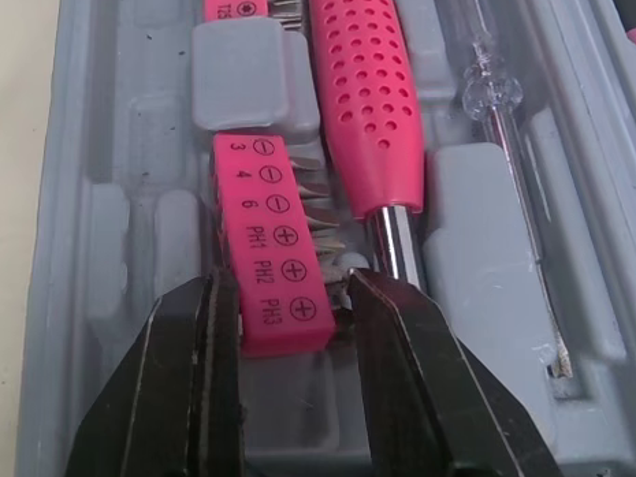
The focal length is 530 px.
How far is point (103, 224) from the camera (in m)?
0.110
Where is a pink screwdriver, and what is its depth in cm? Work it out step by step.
Location: (368, 99)
Edges: (321, 98), (414, 83)
Span in pixels = √((414 - 321)² + (98 - 83)²) = 94 px
Actual span ≈ 2.1 cm
Distance from the camera = focal length × actual span / span in pixels = 530 × 2.1 / 94 = 11.8 cm
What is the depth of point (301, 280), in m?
0.101
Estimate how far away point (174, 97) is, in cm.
14.0
